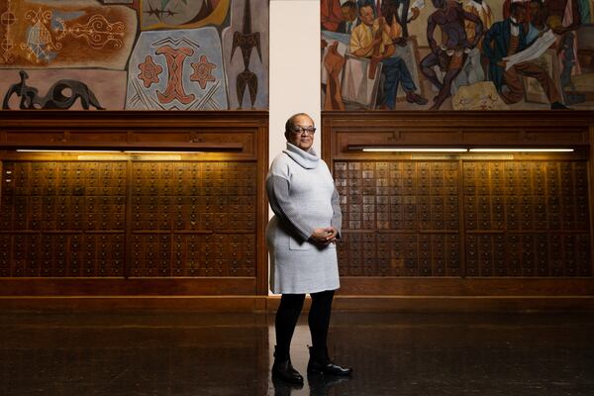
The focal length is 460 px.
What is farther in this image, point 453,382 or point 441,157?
point 441,157

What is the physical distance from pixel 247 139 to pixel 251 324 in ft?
9.00

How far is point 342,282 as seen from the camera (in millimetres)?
6652

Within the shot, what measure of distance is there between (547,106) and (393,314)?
12.4 ft

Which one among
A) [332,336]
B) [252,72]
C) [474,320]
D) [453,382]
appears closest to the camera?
[453,382]

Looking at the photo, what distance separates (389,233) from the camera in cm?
680

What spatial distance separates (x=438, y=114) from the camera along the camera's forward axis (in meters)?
6.78

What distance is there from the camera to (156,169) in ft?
22.5

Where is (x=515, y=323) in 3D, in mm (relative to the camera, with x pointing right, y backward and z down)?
(2582, -5449, 1481)

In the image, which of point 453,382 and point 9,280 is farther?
point 9,280

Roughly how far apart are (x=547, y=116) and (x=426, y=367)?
5.04 metres

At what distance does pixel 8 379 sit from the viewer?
3.06m

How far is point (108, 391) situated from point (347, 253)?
14.6 feet

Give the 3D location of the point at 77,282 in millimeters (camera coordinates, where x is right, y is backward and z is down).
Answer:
(-3150, -6617, 1216)

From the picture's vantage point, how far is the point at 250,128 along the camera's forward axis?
6785mm

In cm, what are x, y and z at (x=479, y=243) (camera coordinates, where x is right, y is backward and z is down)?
(267, -675, 66)

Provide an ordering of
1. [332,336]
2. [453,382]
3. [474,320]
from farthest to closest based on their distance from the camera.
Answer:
[474,320] > [332,336] > [453,382]

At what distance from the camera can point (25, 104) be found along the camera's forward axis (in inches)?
265

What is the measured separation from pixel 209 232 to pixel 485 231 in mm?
4056

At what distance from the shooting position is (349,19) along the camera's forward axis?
6.89 m

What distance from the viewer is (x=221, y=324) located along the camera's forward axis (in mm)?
5375

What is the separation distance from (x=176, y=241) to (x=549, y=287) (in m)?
5.45

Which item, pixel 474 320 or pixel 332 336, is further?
pixel 474 320
